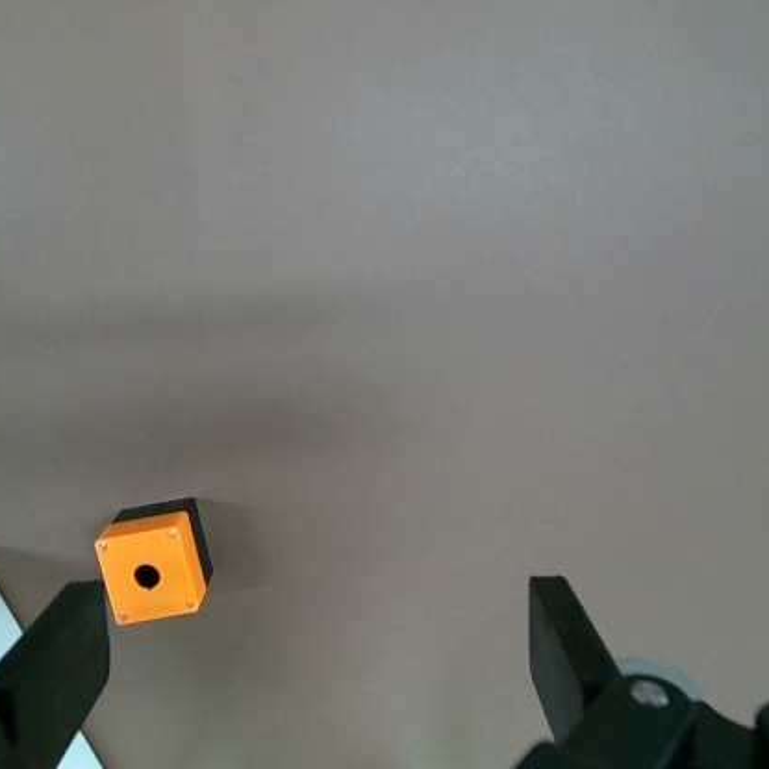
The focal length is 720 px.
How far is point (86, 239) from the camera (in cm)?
61.6
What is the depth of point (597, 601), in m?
0.673
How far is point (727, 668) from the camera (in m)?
0.684
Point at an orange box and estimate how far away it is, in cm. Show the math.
Pixel: (152, 551)
Endpoints: (141, 506), (167, 616)
Span in the image = √((167 − 141)² + (616 − 506)²) = 113 px
Actual span ≈ 10.0 cm
Distance = focal length × actual span / span in the image = 720 × 10.0 / 113 = 63.7 cm
